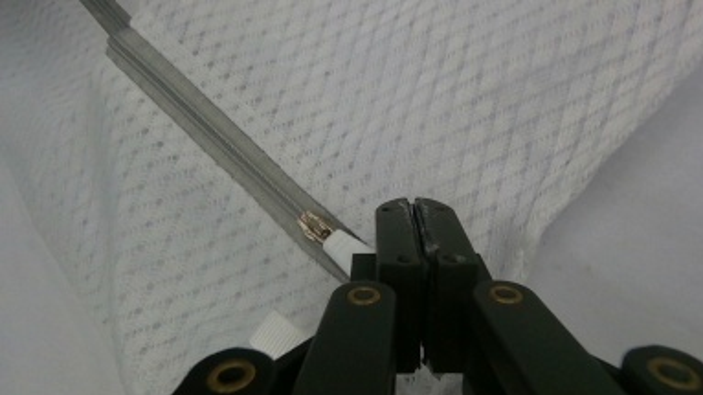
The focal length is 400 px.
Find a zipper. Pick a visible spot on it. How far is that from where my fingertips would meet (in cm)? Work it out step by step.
Where the fingertips would meet: at (420, 243), depth ≈ 11.2 cm
Zipper: at (298, 214), depth ≈ 11.8 cm
Ahead = object depth - fingertip depth = 11.8 - 11.2 = 0.6 cm
Right of the fingertips ≈ -3.5 cm
Down from the fingertips ≈ -0.8 cm
Total distance = √(ahead² + right² + down²) = √(0.6² + (-3.5)² + (-0.8)²) = 3.6 cm
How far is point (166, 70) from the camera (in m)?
0.158
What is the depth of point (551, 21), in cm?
12.7
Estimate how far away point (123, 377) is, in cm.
12.0
